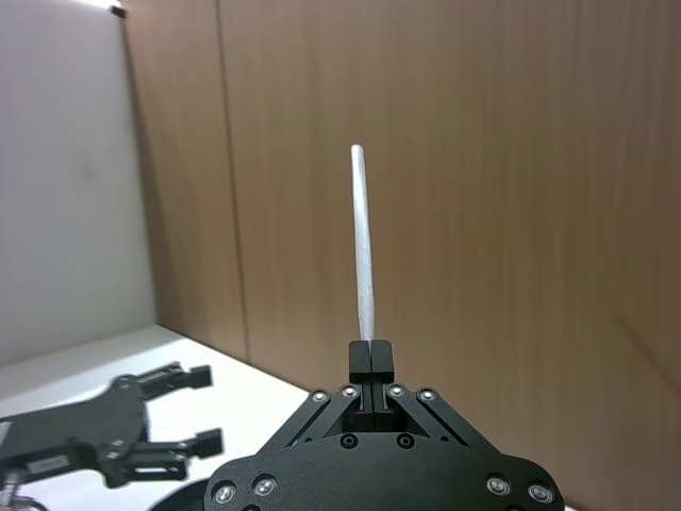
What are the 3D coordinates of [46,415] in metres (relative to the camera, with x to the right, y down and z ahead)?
(-0.214, 0.116, 0.299)

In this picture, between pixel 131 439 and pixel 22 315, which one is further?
pixel 22 315

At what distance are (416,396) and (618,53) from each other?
0.296m

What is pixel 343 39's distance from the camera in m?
0.465

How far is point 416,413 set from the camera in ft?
0.463

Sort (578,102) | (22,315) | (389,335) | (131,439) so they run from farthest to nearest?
(22,315) > (389,335) > (578,102) > (131,439)

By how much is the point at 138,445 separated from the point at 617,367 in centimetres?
36.2

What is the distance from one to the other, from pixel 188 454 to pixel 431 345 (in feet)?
0.882

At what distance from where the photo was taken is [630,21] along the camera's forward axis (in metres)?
0.286

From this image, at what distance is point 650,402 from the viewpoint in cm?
31.9

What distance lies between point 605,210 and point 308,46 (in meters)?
0.377

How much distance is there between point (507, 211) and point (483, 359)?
0.149 metres

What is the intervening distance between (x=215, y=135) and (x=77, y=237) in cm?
39.1

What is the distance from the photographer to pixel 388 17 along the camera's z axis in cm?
41.9

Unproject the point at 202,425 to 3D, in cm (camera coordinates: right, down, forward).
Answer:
(-18.2, 22.1, 54.1)

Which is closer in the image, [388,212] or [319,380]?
[388,212]

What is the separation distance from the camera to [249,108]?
604mm

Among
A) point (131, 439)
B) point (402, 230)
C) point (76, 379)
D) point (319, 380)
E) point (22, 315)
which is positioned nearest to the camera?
point (131, 439)

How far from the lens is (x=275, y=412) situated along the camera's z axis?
0.563 meters

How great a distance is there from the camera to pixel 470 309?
0.414m

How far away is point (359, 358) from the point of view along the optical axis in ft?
0.536

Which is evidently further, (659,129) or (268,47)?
(268,47)

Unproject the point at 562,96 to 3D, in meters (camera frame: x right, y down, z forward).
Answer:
(0.171, -0.124, 0.323)
